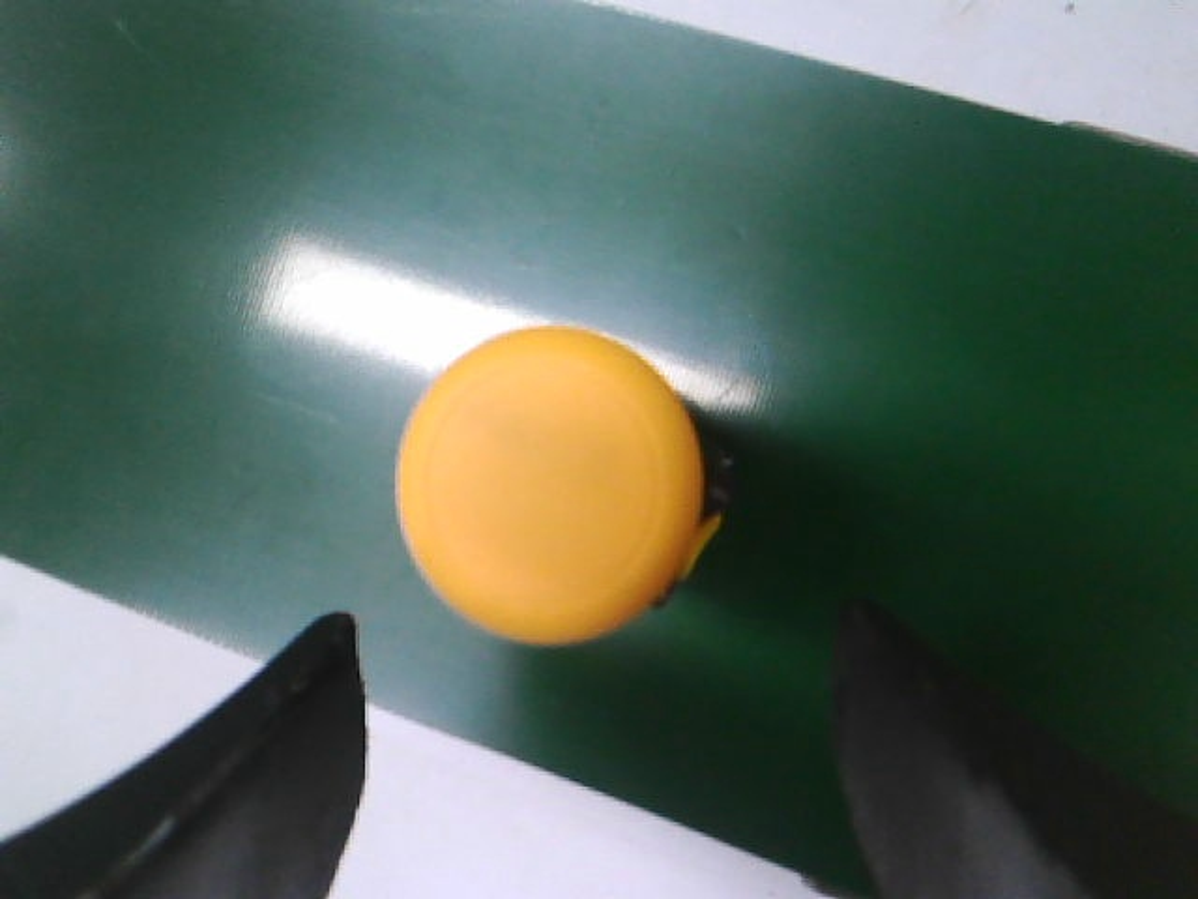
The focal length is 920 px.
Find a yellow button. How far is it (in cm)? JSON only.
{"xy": [551, 467], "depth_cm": 10.5}
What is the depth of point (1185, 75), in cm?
24.0
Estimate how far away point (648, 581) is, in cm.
10.4
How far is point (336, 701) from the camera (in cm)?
10.1
